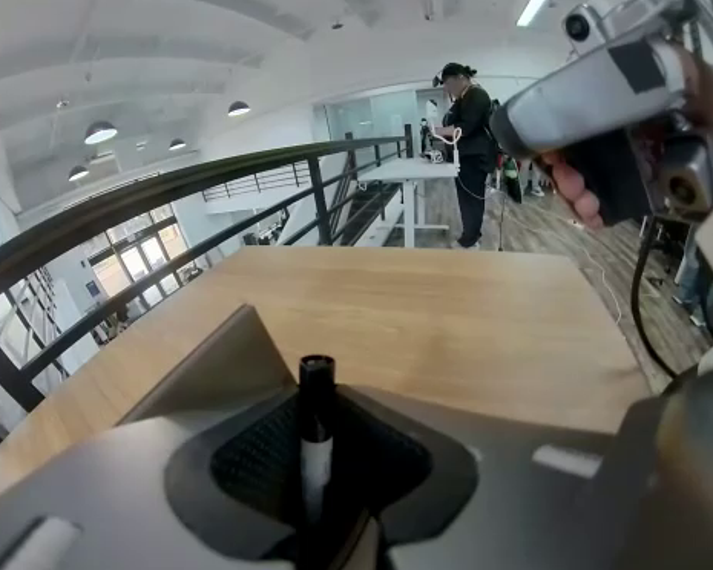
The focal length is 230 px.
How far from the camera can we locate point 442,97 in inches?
193.37

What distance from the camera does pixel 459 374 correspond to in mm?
228

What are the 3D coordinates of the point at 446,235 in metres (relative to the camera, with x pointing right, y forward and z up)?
(0.920, 2.280, 0.495)

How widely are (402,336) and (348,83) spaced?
5766 mm

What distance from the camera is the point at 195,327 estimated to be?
31.5 cm

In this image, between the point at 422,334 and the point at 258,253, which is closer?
the point at 422,334

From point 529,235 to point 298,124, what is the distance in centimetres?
531.3

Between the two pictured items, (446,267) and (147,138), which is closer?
(446,267)

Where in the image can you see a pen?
(316, 416)

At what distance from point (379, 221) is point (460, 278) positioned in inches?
89.02

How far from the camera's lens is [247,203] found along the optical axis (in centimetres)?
627.2

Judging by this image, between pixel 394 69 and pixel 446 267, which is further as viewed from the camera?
pixel 394 69

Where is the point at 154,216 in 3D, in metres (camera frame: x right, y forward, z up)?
(-5.910, 5.094, 2.028)

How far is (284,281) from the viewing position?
418 mm

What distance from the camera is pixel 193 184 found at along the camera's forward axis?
54.0cm

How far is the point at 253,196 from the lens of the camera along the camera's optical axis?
623.8 centimetres

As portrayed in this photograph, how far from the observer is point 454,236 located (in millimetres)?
2228

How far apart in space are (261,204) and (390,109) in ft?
14.809
